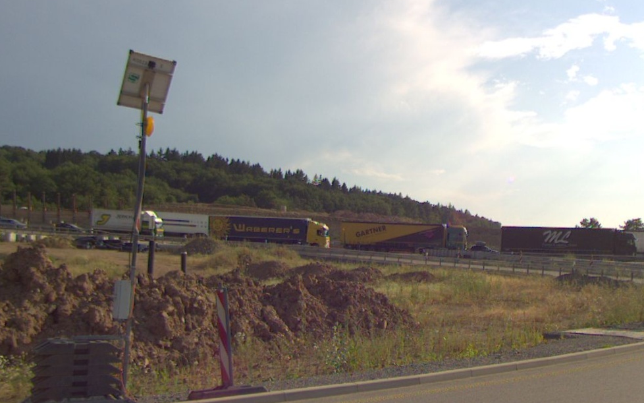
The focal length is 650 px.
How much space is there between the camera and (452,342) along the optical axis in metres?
13.5

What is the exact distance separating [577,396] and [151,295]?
7720 millimetres

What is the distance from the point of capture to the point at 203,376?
32.7 feet

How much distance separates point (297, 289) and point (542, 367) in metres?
7.60

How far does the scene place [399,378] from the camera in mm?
8248

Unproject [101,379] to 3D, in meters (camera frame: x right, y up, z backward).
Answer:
(-2.30, -1.79, -6.87)

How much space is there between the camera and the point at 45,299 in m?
11.7

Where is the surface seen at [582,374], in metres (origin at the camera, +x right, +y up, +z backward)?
(3.66, -2.32, -8.67)

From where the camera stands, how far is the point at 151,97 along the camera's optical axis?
7835mm

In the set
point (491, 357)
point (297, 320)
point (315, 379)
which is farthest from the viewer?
point (297, 320)

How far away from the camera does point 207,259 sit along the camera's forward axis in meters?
55.1

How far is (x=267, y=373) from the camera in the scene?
8.97m

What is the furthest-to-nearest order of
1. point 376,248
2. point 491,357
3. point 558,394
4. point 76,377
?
point 376,248
point 491,357
point 558,394
point 76,377

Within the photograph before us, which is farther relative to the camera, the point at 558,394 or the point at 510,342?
the point at 510,342

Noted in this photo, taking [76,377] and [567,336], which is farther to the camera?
[567,336]

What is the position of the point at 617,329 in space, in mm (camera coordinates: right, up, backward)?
(6748, -2781, -14083)

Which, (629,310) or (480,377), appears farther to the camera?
(629,310)

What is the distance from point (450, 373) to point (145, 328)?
5656mm

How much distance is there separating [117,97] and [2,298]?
5.52 m

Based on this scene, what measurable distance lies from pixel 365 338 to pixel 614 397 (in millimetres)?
6005

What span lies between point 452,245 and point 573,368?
70116mm

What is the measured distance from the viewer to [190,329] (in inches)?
473

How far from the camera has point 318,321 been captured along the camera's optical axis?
15576 millimetres
